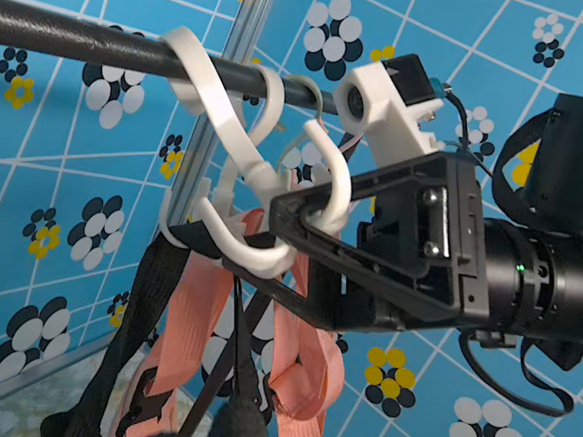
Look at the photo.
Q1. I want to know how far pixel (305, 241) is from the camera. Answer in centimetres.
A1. 21.2 centimetres.

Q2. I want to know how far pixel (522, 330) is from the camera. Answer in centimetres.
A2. 27.8 centimetres.

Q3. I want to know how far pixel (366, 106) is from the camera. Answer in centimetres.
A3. 28.5 centimetres.

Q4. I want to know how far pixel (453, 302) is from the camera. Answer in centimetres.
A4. 21.1 centimetres.

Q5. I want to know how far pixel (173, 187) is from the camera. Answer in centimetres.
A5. 90.0 centimetres.

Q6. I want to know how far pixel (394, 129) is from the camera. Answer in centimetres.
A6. 28.9 centimetres.

